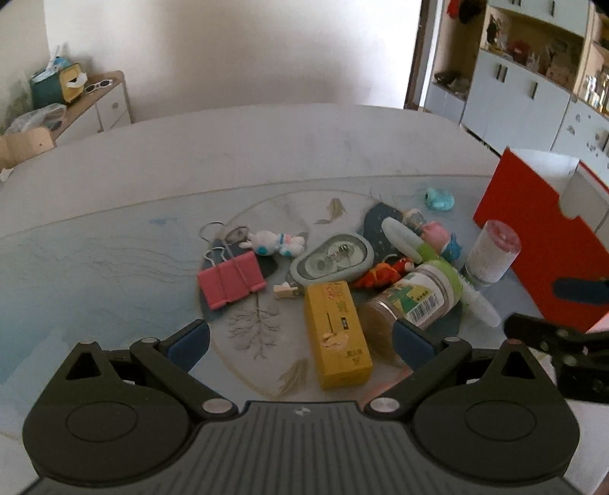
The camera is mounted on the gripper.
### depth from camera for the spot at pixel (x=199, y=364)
19.3 cm

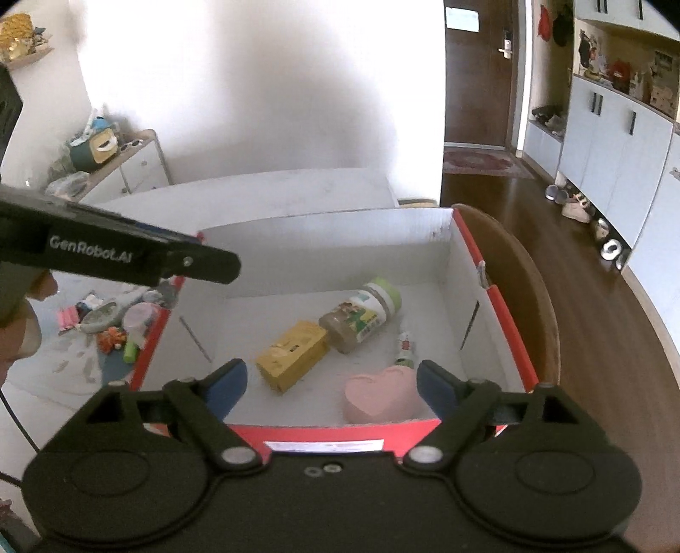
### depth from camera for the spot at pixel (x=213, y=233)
32.7 cm

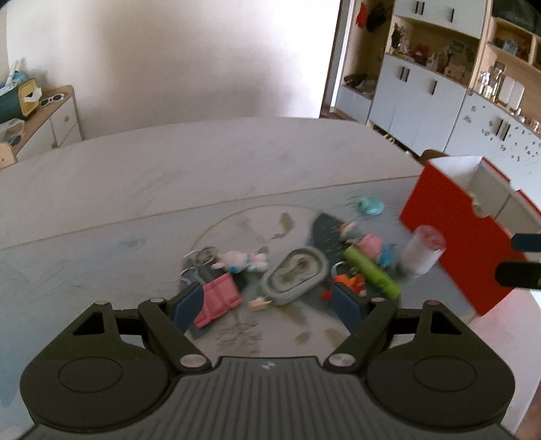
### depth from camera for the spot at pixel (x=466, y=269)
26.1 cm

